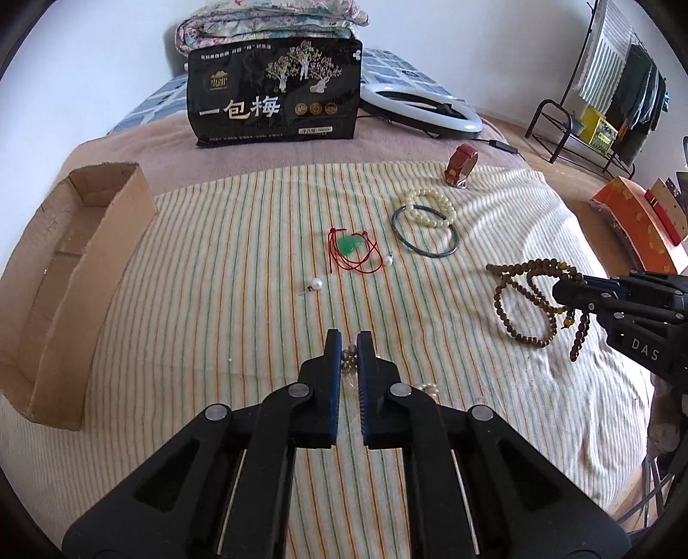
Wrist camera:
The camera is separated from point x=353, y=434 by 146 millimeters.
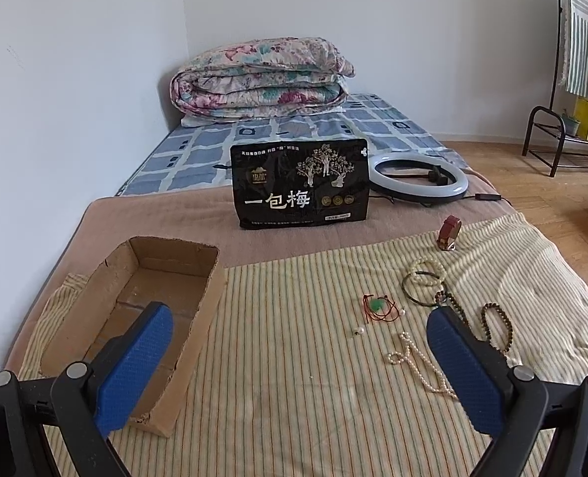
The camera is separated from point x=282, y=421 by 276 millimeters.
